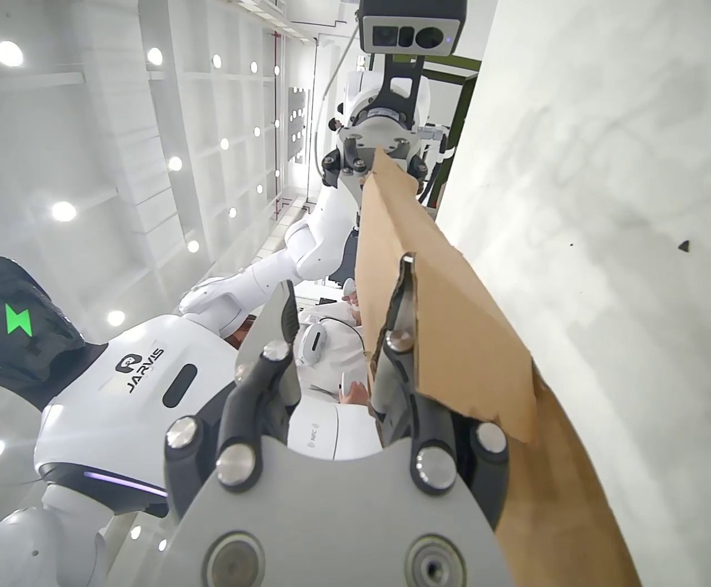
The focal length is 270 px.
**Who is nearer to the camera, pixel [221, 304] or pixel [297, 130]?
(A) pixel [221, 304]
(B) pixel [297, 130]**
(A) pixel [221, 304]

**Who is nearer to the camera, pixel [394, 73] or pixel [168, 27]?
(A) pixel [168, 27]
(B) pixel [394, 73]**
(B) pixel [394, 73]

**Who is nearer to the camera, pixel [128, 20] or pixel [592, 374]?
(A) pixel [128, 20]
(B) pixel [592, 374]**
(B) pixel [592, 374]

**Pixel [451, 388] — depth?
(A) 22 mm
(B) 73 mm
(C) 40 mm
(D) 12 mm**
(B) 73 mm

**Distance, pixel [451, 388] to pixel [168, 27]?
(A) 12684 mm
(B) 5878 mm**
(B) 5878 mm

